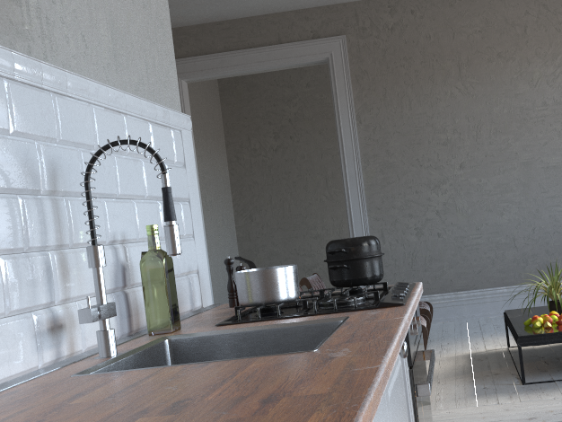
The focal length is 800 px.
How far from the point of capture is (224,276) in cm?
996

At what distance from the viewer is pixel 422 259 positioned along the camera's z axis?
25.7ft

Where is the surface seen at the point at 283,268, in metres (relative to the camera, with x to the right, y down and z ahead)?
(0.01, 0.15, 2.17)

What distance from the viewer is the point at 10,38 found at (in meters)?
1.82

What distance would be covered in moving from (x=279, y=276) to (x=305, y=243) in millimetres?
8330

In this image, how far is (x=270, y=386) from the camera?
116cm

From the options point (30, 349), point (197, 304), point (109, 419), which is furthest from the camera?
point (197, 304)

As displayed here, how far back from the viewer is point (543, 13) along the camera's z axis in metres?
7.59

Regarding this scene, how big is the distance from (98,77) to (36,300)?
2.51 ft

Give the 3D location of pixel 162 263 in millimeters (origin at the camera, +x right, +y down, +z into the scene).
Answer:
(-298, 134, 2066)

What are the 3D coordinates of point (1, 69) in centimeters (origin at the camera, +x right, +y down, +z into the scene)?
(-56, -28, 168)

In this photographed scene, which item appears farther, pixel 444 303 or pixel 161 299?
pixel 444 303

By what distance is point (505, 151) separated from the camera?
7665 mm

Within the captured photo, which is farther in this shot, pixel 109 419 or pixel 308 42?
pixel 308 42

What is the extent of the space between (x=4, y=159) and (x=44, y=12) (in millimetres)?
504

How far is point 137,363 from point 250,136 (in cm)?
894

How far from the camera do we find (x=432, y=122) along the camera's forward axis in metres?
7.82

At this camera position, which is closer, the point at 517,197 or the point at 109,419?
the point at 109,419

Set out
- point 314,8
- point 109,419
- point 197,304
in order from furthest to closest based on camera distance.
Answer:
point 314,8 → point 197,304 → point 109,419

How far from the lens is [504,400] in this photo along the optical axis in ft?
14.1

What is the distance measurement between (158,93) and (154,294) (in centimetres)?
85

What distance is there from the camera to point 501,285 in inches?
302

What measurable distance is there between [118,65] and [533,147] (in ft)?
19.7
